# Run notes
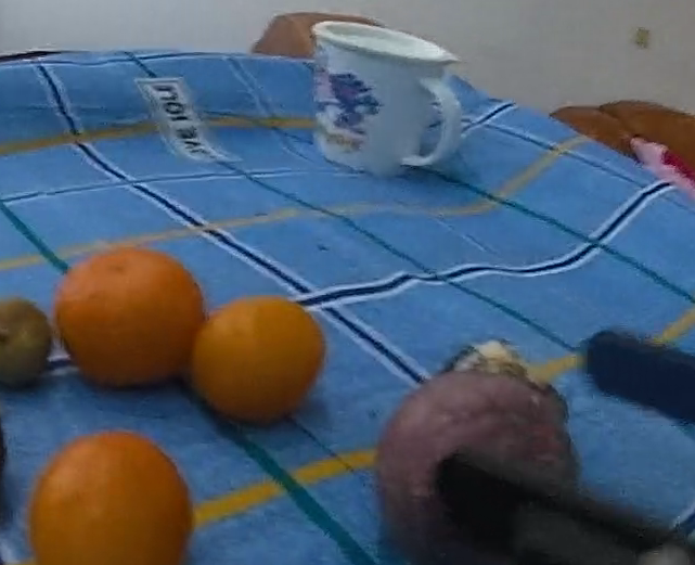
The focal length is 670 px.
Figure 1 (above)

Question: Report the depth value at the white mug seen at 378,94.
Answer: roughly 17.6 inches

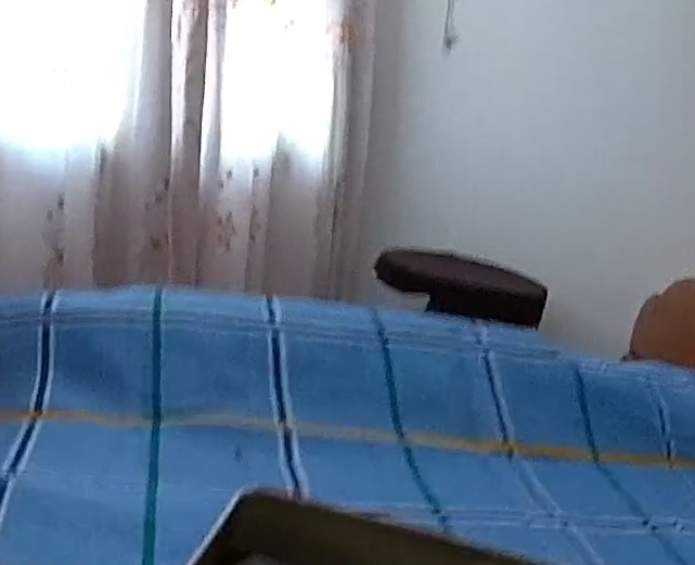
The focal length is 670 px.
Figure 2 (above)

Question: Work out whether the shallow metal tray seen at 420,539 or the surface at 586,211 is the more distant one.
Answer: the surface at 586,211

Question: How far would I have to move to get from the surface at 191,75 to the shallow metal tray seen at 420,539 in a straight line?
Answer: roughly 57.0 inches

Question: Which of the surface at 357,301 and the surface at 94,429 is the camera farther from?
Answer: the surface at 357,301

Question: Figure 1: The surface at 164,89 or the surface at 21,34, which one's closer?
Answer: the surface at 164,89

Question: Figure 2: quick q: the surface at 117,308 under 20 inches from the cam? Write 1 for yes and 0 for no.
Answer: 1

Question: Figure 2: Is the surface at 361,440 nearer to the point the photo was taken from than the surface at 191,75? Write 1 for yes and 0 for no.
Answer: 1

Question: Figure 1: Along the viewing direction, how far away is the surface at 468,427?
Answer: roughly 5.4 inches

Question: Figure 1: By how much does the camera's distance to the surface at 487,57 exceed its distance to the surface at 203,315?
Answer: roughly 95.3 inches

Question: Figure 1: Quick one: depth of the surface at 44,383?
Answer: roughly 7.2 inches

